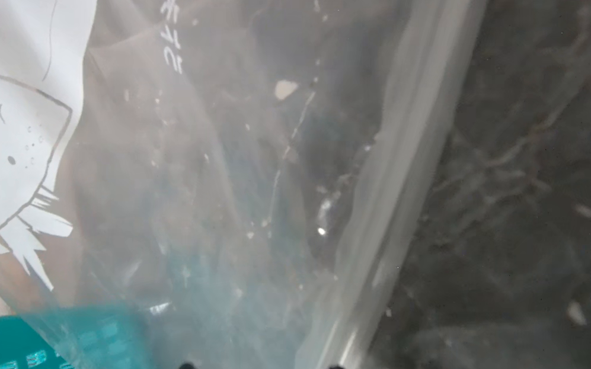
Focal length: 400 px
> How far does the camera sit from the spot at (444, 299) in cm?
The camera is 8.4 centimetres from the spot at (444, 299).
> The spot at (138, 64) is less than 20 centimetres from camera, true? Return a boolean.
true
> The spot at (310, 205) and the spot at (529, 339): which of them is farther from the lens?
Farther: the spot at (310, 205)
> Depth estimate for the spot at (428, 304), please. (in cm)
8.7 centimetres.
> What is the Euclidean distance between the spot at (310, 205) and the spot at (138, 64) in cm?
Estimated: 7.2 centimetres.
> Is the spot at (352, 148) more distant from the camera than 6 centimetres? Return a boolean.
true
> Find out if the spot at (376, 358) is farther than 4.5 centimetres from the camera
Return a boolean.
true
